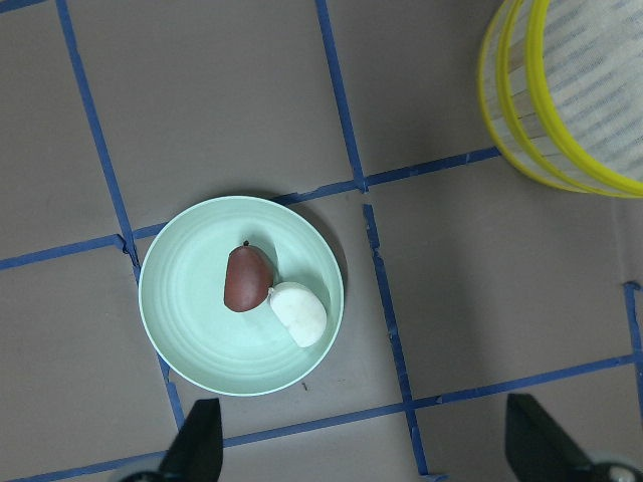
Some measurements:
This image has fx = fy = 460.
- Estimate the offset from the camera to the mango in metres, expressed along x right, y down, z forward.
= (-0.073, 0.036, 0.432)
